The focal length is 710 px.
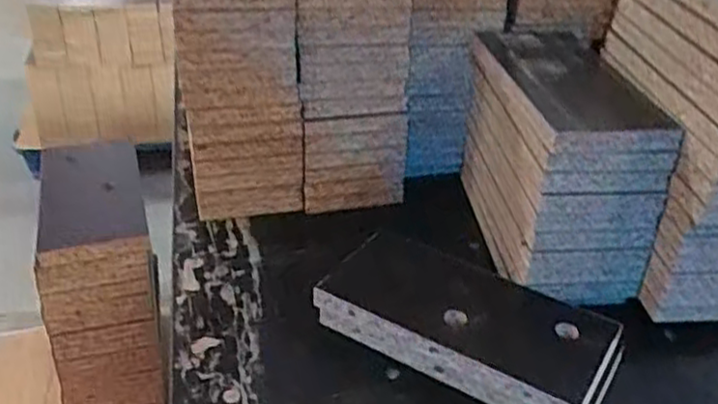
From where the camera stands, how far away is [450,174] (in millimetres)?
710

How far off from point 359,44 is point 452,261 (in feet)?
0.686

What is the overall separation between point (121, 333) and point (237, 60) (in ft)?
0.921

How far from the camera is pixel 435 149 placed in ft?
2.271

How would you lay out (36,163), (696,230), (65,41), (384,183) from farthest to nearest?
(36,163) → (65,41) → (384,183) → (696,230)

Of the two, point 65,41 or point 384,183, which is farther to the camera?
point 65,41

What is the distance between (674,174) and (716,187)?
4.6cm

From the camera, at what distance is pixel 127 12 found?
1749 mm

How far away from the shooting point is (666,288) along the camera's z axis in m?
0.505

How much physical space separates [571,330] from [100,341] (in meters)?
0.429

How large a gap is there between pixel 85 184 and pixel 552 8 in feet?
1.611

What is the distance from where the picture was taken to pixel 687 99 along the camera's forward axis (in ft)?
1.618

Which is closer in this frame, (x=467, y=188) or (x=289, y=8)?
(x=289, y=8)

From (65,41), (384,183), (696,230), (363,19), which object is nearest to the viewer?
(696,230)

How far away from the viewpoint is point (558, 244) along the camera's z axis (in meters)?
0.513

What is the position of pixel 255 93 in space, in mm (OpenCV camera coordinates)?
(-84, -88, 580)

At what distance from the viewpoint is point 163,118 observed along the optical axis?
236.6cm

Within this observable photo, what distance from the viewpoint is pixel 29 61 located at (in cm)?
205.2

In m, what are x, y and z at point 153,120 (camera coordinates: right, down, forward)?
(-0.670, -0.266, 2.344)

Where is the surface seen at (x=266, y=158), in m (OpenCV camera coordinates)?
(-0.081, -0.038, 0.623)

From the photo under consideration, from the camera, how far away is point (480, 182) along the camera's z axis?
68.0cm

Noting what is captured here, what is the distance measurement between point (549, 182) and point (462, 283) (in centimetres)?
9.5

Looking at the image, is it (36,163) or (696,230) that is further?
(36,163)
